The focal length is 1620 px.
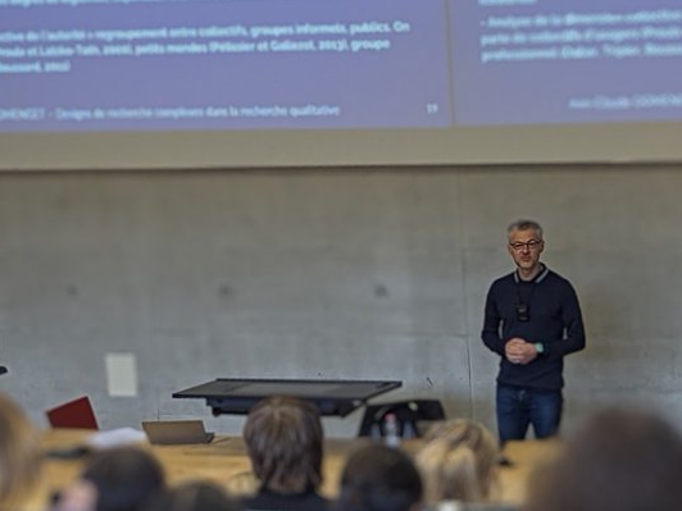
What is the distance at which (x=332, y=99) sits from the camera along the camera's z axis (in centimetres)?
704

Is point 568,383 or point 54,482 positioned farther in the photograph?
point 568,383

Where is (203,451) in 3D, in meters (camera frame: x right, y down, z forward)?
(-0.50, 0.71, 5.92)

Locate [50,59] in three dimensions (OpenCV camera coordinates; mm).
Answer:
(-1324, -896, 7450)

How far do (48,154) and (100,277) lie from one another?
640 mm

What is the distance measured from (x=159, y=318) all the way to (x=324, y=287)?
2.76 feet

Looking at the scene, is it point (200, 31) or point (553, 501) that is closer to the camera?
point (553, 501)

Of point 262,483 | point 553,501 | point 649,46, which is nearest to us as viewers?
point 553,501

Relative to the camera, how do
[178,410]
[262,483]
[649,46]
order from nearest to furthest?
1. [262,483]
2. [649,46]
3. [178,410]

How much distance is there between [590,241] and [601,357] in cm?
51

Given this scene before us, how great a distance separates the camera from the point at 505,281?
6.75 meters

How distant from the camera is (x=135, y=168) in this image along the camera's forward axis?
752 cm

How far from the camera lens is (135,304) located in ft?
25.3

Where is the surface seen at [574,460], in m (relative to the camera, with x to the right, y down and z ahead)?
(0.32, 0.28, 2.21)

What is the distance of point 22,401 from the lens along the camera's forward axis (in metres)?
8.01

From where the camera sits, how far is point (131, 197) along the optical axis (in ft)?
25.0

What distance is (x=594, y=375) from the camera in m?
7.03

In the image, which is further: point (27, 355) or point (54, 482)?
point (27, 355)

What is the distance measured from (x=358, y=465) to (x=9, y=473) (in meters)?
1.02

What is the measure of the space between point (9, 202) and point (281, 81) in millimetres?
1610

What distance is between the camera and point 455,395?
7246mm

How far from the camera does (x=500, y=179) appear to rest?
6.99 meters

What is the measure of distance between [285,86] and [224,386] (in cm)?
134
